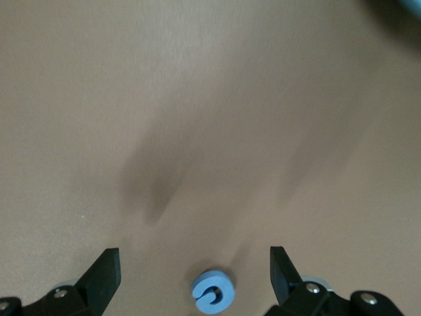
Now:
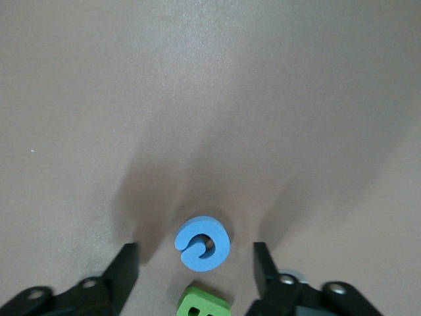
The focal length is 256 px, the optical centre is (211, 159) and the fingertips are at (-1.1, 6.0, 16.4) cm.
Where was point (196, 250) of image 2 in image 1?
[208, 297]
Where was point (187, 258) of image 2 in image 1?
[201, 304]
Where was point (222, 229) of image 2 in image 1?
[228, 281]
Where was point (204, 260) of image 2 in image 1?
[214, 305]
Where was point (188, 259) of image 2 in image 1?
[201, 305]
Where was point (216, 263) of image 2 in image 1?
[223, 307]
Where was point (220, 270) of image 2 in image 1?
[226, 312]
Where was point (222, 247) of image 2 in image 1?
[228, 295]
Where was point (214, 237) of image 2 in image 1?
[222, 288]
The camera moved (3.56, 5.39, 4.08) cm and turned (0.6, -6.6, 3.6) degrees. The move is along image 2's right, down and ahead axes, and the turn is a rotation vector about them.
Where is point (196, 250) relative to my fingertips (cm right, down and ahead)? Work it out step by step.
Same point in image 1: (208, 297)
Lens distortion: small
Without the rotation = (208, 297) rotated by (-0.6, 6.6, -3.6) degrees = (247, 300)
Parallax in x = 247 - 196 = 51 px
Pixels from centre = 247 - 211 = 36 px
Depth = (focal length * move right - pixels from centre * move ahead) / parallax = (256 * 3.56 - 36 * 4.08) / 51 = (911.36 - 146.88) / 51 = 764.48 / 51 = 15.0 cm
Right of the camera = (x - centre x) * depth / focal length = (196 - 211) * 15.0 / 256 = -0.9 cm
Down from the camera = (y - centre y) * depth / focal length = (250 - 159) * 15.0 / 256 = 5.3 cm
From the fingertips = (right, down, depth) - fingertips = (-0.9, 5.3, 15.0) - (-1.1, 6.0, 16.4) = (0.2, -0.7, -1.4) cm
Between the fingers? yes
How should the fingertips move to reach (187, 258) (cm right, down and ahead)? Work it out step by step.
Same point in image 1: (201, 304)
Lens distortion: small
Without the rotation = (201, 304) rotated by (-0.6, 6.6, -3.6) degrees = (240, 308)
Parallax in x = 240 - 187 = 53 px
Pixels from centre = 240 - 211 = 29 px
Depth = (focal length * move right - pixels from centre * move ahead) / parallax = (256 * 3.56 - 29 * 4.08) / 53 = (911.36 - 118.32) / 53 = 793.04 / 53 = 15.0 cm
Right of the camera = (x - centre x) * depth / focal length = (187 - 211) * 15.0 / 256 = -1.4 cm
Down from the camera = (y - centre y) * depth / focal length = (258 - 159) * 15.0 / 256 = 5.8 cm
From the fingertips = (right, down, depth) - fingertips = (-1.4, 5.8, 15.0) - (-1.1, 6.0, 16.4) = (-0.3, -0.2, -1.4) cm
Between the fingers? yes
